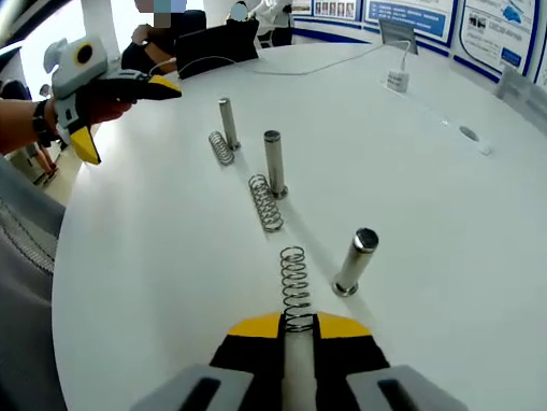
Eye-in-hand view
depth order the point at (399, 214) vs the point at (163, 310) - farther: point at (399, 214)
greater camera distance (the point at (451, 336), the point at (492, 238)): point at (492, 238)
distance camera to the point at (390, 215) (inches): 6
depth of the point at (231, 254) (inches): 6
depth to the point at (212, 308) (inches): 5
